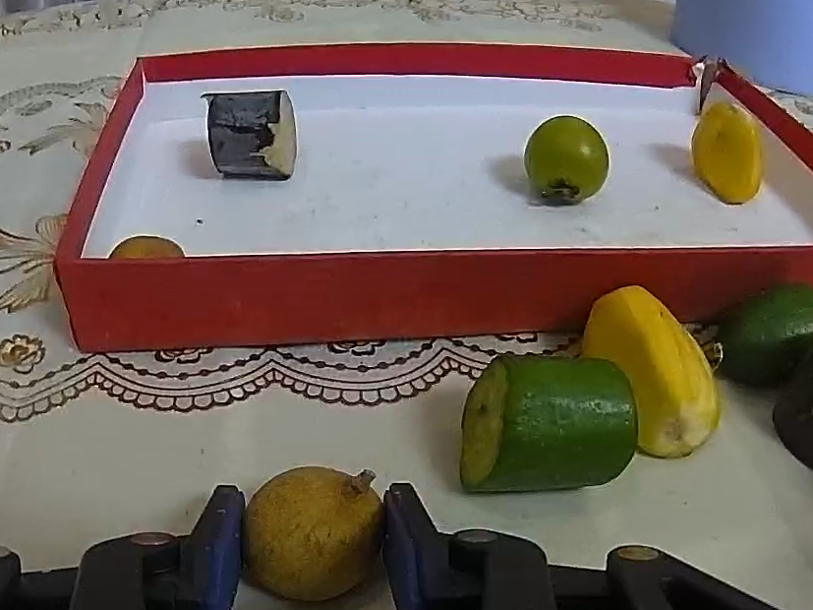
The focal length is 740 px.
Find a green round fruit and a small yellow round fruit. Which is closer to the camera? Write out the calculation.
Green round fruit: pixel (566, 154), depth ~ 27.5 cm
Small yellow round fruit: pixel (316, 523), depth ~ 14.2 cm
Depths: 14.2 < 27.5
Closer: small yellow round fruit
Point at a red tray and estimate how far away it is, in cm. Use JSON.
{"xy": [463, 106], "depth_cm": 36.5}
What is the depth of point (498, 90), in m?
0.36
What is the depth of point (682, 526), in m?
0.17
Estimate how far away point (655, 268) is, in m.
0.21
